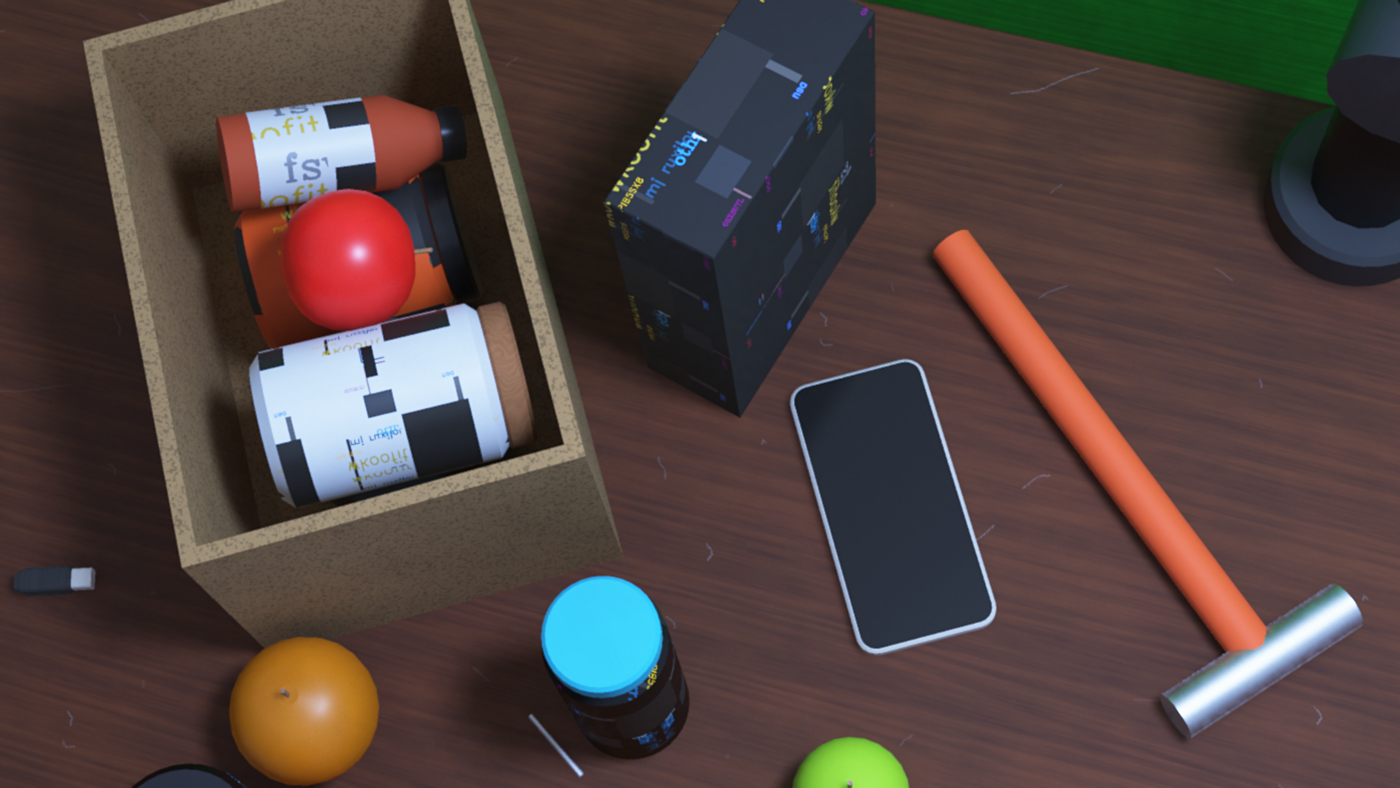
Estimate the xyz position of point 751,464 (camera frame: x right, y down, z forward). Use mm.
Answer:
(29, 39, 1248)

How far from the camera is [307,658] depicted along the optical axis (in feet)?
3.802

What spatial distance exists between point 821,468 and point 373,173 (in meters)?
0.291

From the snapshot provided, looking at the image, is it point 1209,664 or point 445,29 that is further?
point 445,29

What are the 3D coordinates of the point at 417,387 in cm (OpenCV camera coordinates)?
(-13.9, -0.3, 110.5)

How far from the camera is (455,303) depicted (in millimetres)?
1261

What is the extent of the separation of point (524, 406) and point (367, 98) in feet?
0.680

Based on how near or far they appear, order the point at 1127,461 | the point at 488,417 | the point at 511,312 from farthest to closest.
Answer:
1. the point at 511,312
2. the point at 1127,461
3. the point at 488,417

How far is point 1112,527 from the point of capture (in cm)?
122.0

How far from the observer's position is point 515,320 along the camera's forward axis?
4.222 feet

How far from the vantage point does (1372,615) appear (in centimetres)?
119.2

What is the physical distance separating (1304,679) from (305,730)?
52.2 centimetres

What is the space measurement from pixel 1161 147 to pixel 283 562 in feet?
1.834

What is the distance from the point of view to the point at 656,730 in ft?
3.763

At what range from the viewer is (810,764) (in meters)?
1.140

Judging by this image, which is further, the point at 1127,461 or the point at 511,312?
the point at 511,312

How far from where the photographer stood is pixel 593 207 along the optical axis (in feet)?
4.305

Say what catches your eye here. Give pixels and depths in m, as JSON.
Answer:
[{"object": "plug", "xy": [53, 580], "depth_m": 1.242}, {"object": "box", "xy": [749, 192], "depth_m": 1.066}]
